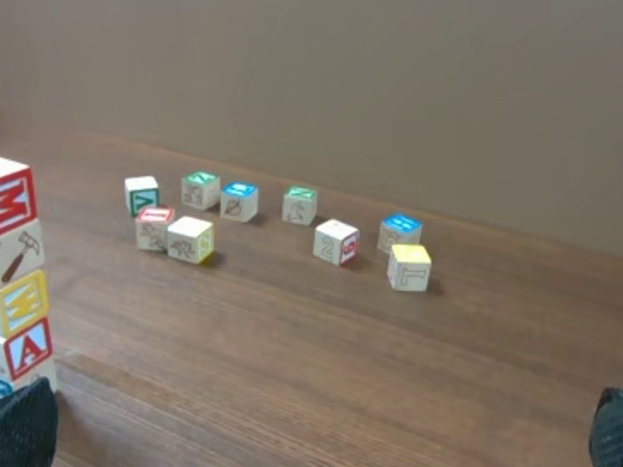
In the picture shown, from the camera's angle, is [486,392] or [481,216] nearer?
[486,392]

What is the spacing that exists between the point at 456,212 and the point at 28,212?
1.532 ft

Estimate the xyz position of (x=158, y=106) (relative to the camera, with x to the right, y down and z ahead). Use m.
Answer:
(-0.206, -0.172, 0.749)

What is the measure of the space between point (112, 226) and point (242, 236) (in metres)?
0.130

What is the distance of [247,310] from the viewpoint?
1.461ft

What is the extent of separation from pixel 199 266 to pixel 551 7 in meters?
0.412

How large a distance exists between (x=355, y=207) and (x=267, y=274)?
18.1cm

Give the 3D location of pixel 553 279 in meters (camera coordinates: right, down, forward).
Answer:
(0.232, 0.044, 0.526)

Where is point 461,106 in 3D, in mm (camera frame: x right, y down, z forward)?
(161, -136, 587)

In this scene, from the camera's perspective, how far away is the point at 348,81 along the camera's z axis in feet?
2.056

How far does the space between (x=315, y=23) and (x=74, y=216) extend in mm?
333

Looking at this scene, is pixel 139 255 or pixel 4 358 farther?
pixel 139 255

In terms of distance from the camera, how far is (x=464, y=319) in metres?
0.457

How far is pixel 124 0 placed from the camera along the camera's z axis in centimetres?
70.6

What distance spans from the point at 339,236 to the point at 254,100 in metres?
0.264

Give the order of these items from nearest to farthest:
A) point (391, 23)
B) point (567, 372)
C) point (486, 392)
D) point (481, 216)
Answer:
1. point (486, 392)
2. point (567, 372)
3. point (391, 23)
4. point (481, 216)

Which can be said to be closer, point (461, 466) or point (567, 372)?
point (461, 466)

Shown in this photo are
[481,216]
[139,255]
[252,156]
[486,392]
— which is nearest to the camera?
[486,392]

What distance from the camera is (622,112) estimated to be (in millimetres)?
526

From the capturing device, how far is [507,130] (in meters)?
0.577

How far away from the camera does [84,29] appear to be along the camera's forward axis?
75.0cm

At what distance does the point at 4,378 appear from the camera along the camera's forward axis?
31.7 cm

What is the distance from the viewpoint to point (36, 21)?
0.778 m
